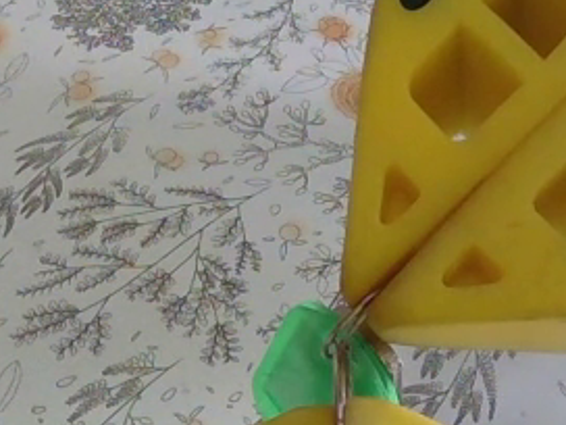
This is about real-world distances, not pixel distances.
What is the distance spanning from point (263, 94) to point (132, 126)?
0.217 ft

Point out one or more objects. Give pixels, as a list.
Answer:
- tiny green-headed key (321, 369)

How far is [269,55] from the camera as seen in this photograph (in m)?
0.42

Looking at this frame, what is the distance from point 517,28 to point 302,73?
31.9 cm

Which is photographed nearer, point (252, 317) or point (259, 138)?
point (252, 317)

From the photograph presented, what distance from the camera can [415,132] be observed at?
0.310 ft

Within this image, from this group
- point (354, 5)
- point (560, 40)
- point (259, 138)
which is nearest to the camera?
point (560, 40)

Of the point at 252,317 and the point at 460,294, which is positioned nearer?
the point at 460,294

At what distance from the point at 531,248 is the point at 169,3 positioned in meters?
0.39

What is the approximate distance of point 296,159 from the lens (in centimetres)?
37.5

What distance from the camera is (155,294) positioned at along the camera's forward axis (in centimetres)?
32.5

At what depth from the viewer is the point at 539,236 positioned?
88mm

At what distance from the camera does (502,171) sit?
0.296 ft

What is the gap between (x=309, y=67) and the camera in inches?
16.40

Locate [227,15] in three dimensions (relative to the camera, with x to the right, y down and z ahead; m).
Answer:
(-0.030, -0.108, 0.441)

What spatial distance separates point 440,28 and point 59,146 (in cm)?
30.2

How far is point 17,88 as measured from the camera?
1.292 feet

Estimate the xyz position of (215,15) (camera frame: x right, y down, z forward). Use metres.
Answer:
(-0.037, -0.108, 0.440)
